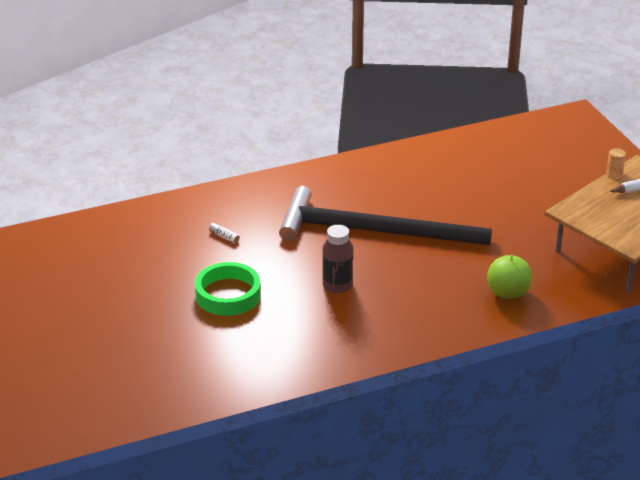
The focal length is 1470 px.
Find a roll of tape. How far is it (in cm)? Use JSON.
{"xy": [228, 303], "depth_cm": 204.5}
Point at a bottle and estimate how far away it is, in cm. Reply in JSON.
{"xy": [338, 260], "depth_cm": 206.4}
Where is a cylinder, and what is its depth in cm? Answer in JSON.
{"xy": [616, 163], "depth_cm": 218.2}
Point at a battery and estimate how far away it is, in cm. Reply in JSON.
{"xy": [224, 233], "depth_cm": 219.6}
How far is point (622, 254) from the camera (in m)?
2.05
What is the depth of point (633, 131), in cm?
422.0
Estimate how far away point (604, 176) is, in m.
2.21
